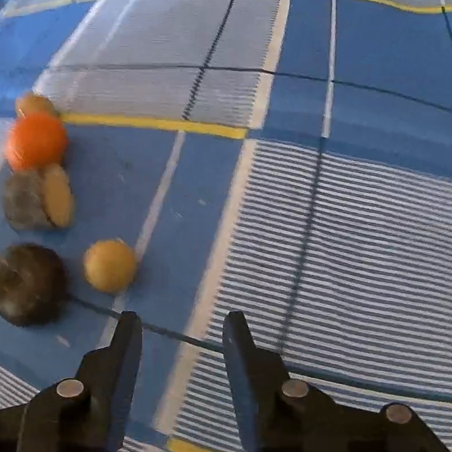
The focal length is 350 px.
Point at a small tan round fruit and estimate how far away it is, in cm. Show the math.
Pixel: (110, 263)
Edges: (110, 239), (110, 293)
Size in the image = 293 − 239 = 54 px
Real size ≈ 2.5 cm
Distance = focal length × real size / size in the image = 350 × 2.5 / 54 = 16.2 cm
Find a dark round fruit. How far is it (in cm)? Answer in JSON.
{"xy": [24, 281], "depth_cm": 15.6}
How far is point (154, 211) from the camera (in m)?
0.178
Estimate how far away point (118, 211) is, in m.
0.185
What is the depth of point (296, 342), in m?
0.136
